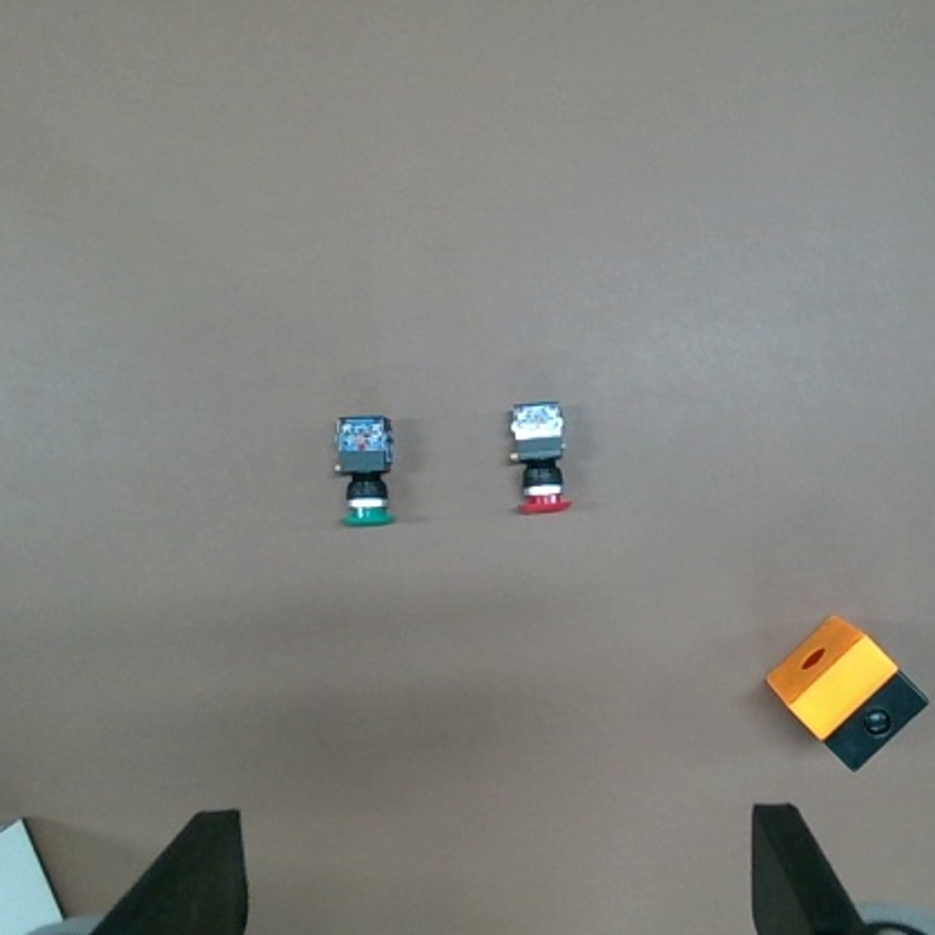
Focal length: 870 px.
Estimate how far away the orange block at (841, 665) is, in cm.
58.0
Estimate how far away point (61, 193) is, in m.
0.64
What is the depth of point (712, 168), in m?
0.63
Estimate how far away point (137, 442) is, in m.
0.66
